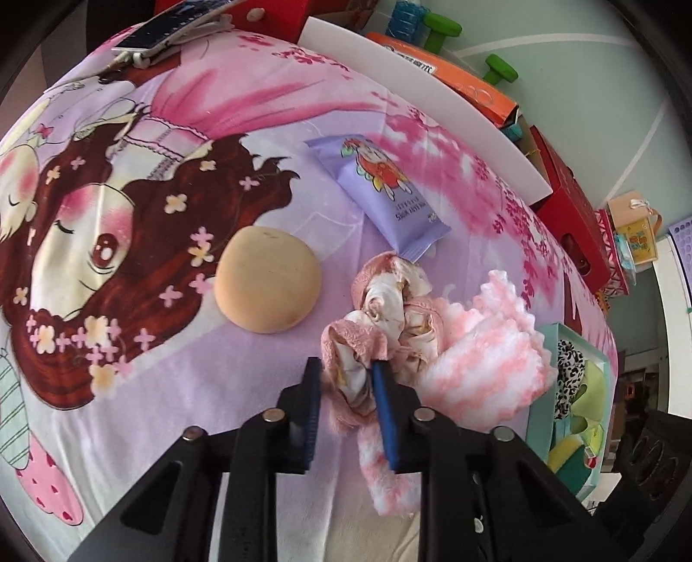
- The purple wipes packet at (381, 195) nearer to the lens than pixel (534, 358)? Return a boolean.
- false
- From pixel (135, 218), how far is the cartoon bedsheet at (130, 216)?
- around 0.4 centimetres
- Can you tell how far the round tan sponge at (268, 285) is from the camera?
- around 11.0 centimetres
- How far would I have to move to get from the round tan sponge at (268, 285) to the purple wipes packet at (381, 195) in a straight line?
- around 8.2 centimetres
- I need to know if pixel (135, 218) is closer than 5 centimetres to the camera. Return a boolean.
- false
- i need the depth for pixel (210, 339)
- around 10.8 centimetres
